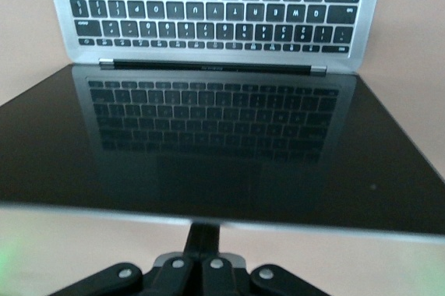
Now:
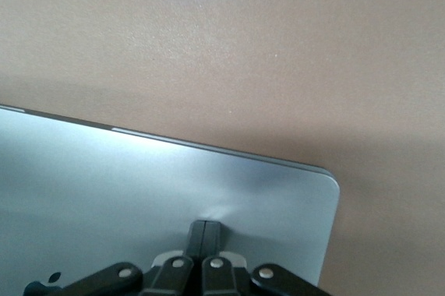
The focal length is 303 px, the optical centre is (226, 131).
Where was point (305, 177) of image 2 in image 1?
out of view
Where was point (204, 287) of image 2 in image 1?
on the gripper
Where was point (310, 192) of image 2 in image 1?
out of view
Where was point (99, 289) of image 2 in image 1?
on the gripper
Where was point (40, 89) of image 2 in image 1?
out of view
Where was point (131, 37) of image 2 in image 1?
out of view
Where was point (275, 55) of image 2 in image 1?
out of view
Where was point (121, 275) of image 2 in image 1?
on the gripper
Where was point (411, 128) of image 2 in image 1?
out of view
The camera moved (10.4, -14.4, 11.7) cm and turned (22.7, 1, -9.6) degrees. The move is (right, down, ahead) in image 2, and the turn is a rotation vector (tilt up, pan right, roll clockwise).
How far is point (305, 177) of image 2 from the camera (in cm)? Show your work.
Same point in image 1: out of view, so can't triangulate
Depth by eye ≈ 15.9 cm
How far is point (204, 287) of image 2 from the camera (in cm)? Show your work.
Same point in image 1: it moves with the camera, so can't triangulate
Depth by eye ≈ 9.9 cm
